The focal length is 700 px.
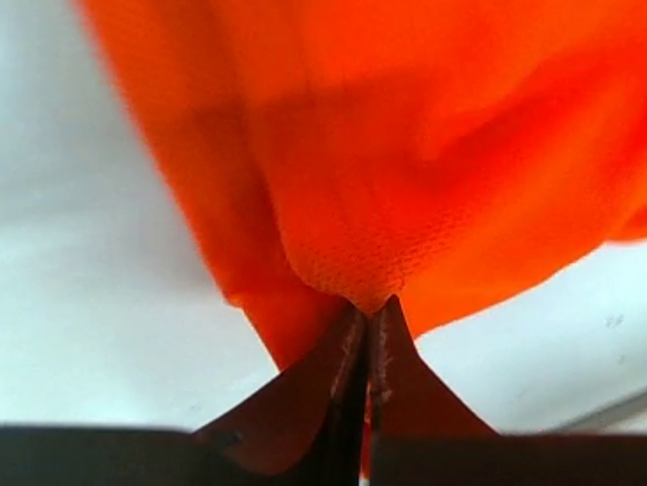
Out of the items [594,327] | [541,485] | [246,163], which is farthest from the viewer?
[594,327]

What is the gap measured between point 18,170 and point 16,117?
0.47 inches

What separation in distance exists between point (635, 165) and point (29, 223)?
151mm

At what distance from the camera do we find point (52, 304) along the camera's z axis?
0.164 metres

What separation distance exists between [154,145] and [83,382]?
7.7cm

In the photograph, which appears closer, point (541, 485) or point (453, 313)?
point (541, 485)

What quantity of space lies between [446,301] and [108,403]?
0.097 m

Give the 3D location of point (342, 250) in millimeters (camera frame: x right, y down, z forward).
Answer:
(5, 2, 167)

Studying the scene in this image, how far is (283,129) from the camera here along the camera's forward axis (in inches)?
5.86

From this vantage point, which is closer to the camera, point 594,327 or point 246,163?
point 246,163

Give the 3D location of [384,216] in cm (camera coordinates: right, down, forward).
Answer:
(1.5, -0.6, 16.7)

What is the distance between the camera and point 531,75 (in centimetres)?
15.7

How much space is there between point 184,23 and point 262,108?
25mm

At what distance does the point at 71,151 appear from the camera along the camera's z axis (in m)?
0.137

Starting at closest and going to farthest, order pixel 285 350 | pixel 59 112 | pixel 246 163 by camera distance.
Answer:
pixel 59 112 → pixel 246 163 → pixel 285 350

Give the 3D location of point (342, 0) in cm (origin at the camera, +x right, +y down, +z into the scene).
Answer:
(0.4, -4.6, 13.0)

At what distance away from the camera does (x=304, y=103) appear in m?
0.145

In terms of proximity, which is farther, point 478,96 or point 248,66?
point 478,96

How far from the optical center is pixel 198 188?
0.498 ft

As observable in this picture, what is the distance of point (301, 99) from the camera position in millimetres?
144

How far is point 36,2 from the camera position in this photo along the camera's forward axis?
115 millimetres

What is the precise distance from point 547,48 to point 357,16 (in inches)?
1.90

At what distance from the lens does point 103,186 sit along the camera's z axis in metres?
0.145
